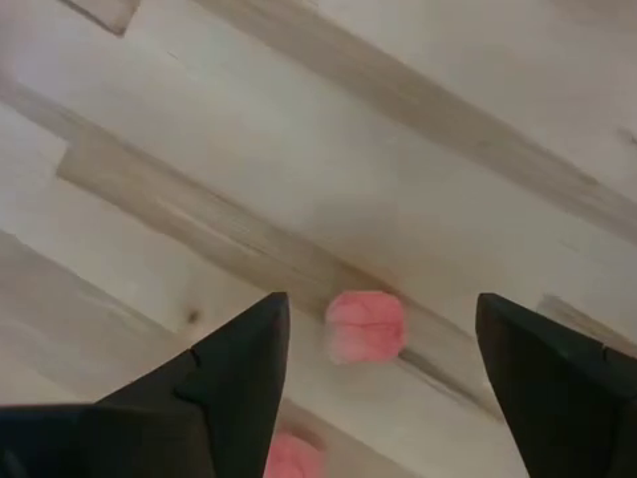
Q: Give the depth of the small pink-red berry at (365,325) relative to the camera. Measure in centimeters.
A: around 14.9 cm
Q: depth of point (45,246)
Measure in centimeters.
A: around 17.9 cm
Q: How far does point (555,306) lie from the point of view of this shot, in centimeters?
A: around 15.3 cm
